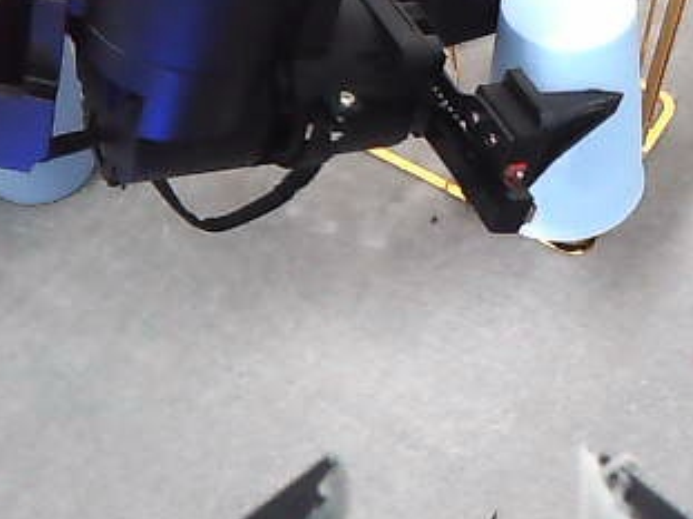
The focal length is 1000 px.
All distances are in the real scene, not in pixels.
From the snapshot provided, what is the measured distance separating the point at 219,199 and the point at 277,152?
0.656 feet

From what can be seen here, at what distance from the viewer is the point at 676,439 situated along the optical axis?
45.1cm

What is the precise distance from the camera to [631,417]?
459 mm

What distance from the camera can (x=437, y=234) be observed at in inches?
20.42

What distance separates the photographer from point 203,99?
1.010 feet

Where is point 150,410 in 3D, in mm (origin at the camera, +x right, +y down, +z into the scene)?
(-89, 70, 476)

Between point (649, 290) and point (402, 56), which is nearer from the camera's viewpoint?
point (402, 56)

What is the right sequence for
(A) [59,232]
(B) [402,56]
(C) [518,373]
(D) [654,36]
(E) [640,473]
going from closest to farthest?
(B) [402,56] → (E) [640,473] → (C) [518,373] → (A) [59,232] → (D) [654,36]

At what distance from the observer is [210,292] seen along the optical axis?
508 mm

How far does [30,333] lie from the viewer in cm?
50.0

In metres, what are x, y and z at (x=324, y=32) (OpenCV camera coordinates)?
(-0.006, -0.070, 0.315)

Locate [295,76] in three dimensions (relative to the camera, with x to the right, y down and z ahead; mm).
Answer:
(-15, -56, 316)

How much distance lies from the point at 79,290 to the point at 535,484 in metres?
0.240

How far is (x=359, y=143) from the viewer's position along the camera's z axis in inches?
13.58

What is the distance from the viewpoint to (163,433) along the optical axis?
47.0 centimetres

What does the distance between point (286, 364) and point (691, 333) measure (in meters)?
0.199

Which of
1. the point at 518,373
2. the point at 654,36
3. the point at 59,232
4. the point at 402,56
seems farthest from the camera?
the point at 654,36

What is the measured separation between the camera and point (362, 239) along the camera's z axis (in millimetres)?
519

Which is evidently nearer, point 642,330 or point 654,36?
point 642,330

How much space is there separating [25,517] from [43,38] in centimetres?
23.6

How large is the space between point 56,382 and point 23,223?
0.304 ft

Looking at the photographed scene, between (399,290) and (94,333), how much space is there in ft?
0.480

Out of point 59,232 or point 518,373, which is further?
point 59,232
